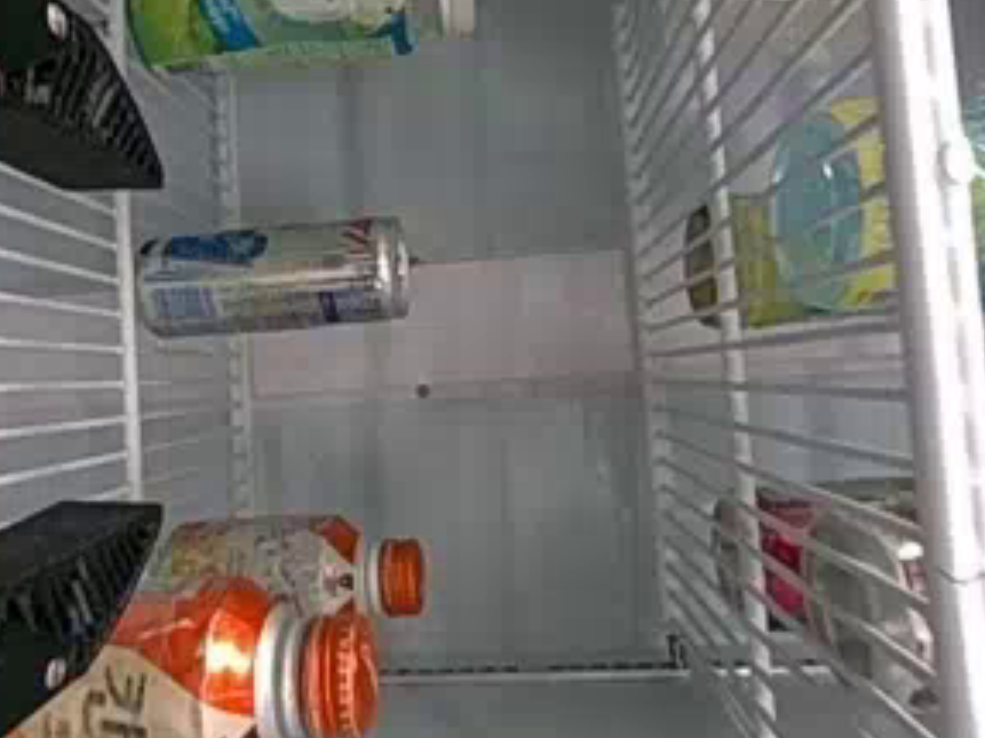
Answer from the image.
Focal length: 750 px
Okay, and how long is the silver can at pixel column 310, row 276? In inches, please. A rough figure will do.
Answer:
5 inches.
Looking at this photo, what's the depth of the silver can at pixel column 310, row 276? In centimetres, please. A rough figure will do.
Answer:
36 centimetres.
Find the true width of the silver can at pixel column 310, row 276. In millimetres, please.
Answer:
49 millimetres.
